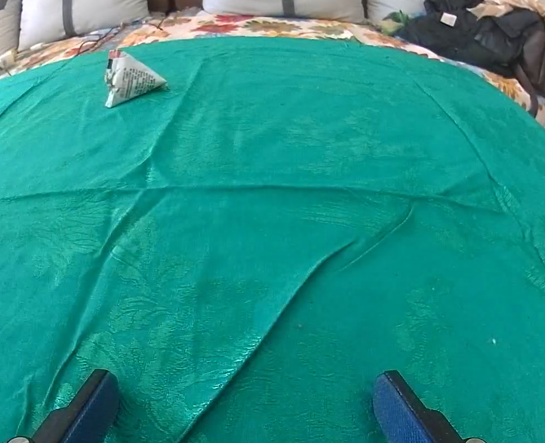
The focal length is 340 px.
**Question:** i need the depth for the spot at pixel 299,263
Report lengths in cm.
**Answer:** ~14.9 cm.

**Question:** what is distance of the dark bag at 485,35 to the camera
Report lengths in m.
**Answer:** ~0.845 m.

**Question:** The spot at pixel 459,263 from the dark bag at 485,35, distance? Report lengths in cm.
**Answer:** ~112.9 cm.

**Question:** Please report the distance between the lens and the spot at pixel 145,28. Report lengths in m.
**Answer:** ~0.897 m.

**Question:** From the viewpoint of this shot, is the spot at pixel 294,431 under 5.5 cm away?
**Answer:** No.

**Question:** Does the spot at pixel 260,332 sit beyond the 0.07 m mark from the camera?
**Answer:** Yes.

